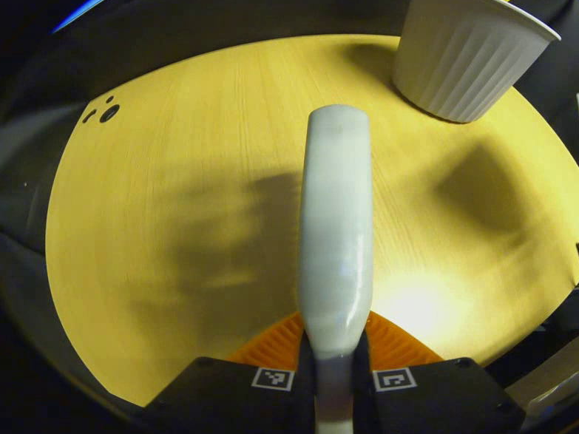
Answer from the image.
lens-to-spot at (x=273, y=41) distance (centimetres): 28
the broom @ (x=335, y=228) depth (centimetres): 10
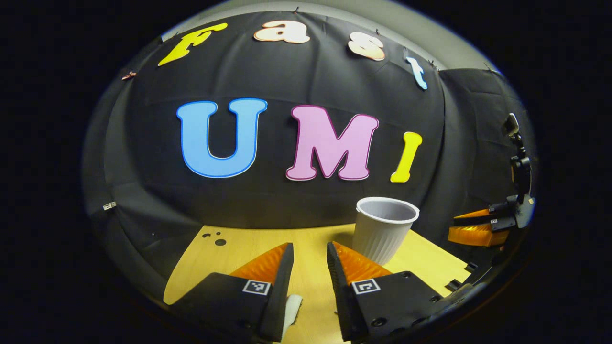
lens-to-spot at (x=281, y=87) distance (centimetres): 37
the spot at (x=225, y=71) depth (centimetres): 31
